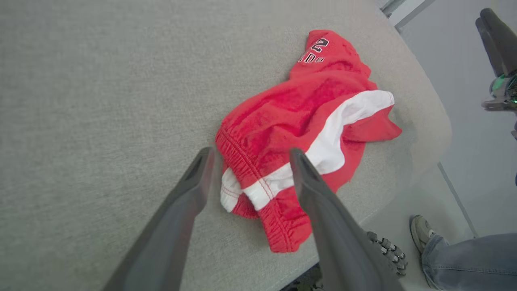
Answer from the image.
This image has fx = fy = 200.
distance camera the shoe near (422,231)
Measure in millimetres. Approximately 761 mm.
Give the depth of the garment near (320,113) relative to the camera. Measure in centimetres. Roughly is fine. 19 cm.
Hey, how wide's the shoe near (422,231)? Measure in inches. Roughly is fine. Best guess: 4 in.
